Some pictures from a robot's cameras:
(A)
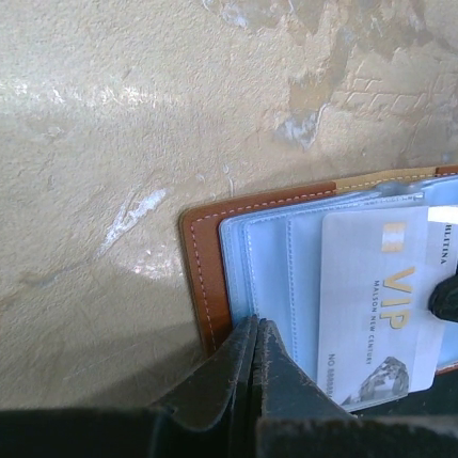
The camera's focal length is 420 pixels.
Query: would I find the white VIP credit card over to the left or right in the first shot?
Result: Right.
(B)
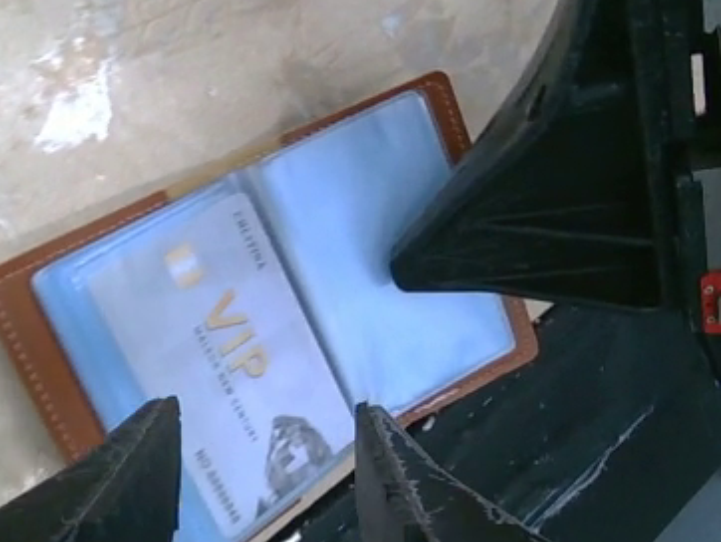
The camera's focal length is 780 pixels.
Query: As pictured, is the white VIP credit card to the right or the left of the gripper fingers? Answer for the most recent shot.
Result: Left.
